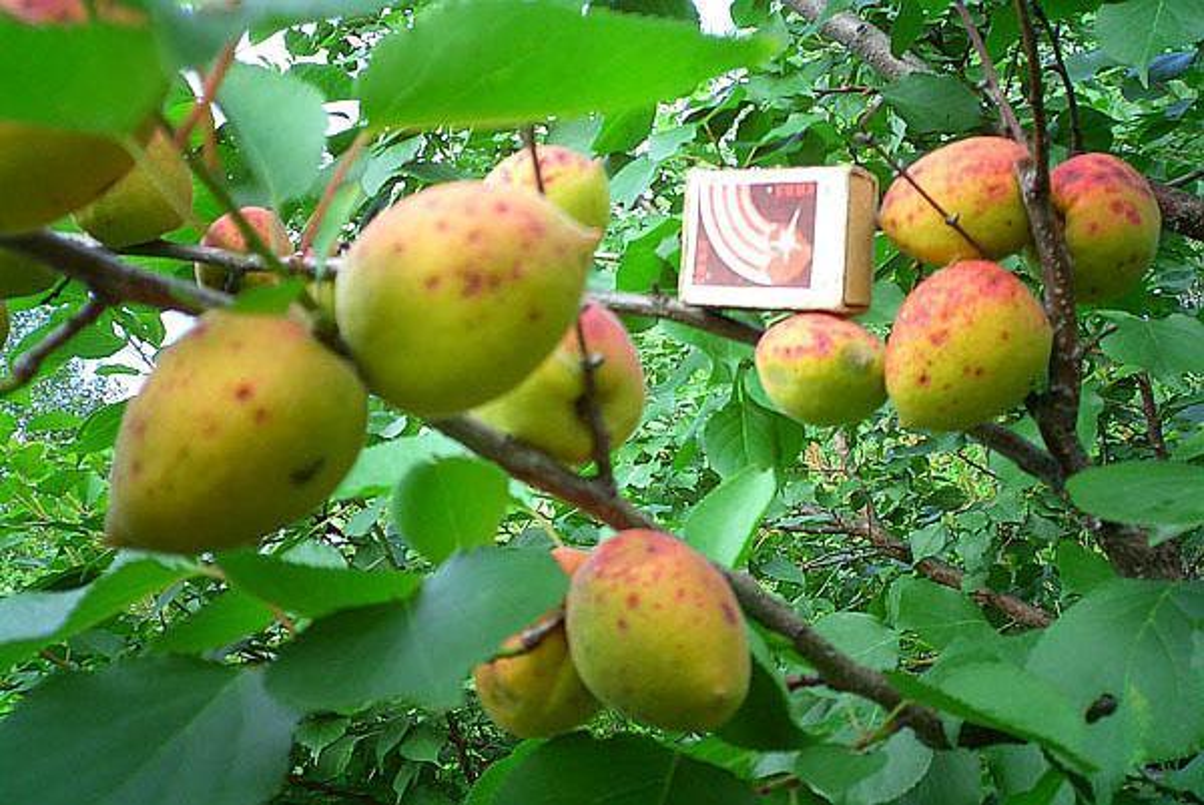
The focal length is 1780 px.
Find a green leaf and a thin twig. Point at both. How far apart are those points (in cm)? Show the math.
Green leaf: at (420, 635), depth ~ 34.7 cm
Thin twig: at (592, 408), depth ~ 38.1 cm
Difference across the image ~ 5.5 cm
Depth difference = 38.1 - 34.7 = 3.4 cm
Total distance = sqrt(difference across the image**2 + depth difference**2) = sqrt(5.5**2 + 3.4**2) = 6.5 cm
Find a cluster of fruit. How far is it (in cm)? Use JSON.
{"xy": [970, 294], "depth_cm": 45.7}
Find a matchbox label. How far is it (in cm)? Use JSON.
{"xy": [779, 237], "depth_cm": 48.8}
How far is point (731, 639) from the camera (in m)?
0.357
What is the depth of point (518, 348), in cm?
32.2
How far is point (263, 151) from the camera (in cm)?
37.4
